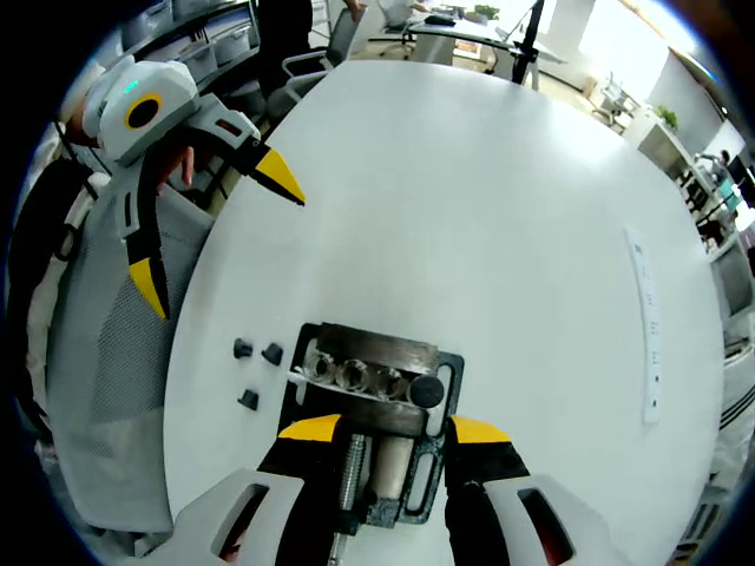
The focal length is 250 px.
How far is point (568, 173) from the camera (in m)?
0.280
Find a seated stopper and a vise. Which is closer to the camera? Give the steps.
Seated stopper: at (426, 390), depth ≈ 13.2 cm
Vise: at (408, 489), depth ≈ 15.3 cm
Depths: 13.2 < 15.3
Closer to the camera: seated stopper
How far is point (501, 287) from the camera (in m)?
0.220
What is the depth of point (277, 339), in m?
0.206
